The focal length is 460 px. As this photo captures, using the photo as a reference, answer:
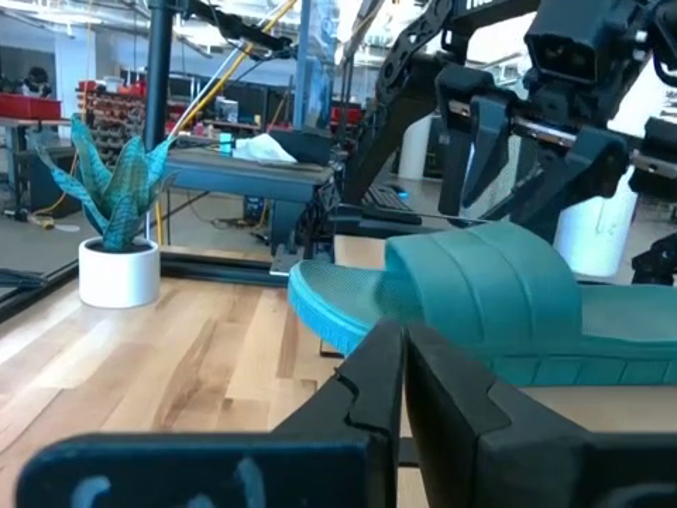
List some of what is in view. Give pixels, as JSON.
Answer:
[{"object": "strap", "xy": [484, 275]}]

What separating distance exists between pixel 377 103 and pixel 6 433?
0.500 metres

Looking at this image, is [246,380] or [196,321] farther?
[196,321]

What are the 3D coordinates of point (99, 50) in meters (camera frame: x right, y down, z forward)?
(-1.822, -1.557, 3.566)

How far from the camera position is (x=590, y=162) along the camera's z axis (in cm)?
28.0

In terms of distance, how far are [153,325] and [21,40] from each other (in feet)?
13.475

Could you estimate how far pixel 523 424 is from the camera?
58 millimetres

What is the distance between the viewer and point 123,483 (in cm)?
3.6

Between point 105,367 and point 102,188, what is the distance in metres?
0.254

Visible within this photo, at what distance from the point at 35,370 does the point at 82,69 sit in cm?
394.4

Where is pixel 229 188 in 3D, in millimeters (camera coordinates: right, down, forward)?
(-179, -108, 764)

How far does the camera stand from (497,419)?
0.195ft

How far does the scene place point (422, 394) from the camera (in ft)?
0.270

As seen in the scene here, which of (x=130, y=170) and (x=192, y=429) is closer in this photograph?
(x=192, y=429)

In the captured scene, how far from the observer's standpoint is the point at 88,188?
550 mm

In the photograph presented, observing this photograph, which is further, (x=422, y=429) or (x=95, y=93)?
(x=95, y=93)

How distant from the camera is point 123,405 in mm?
347

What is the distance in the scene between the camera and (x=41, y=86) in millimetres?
3609
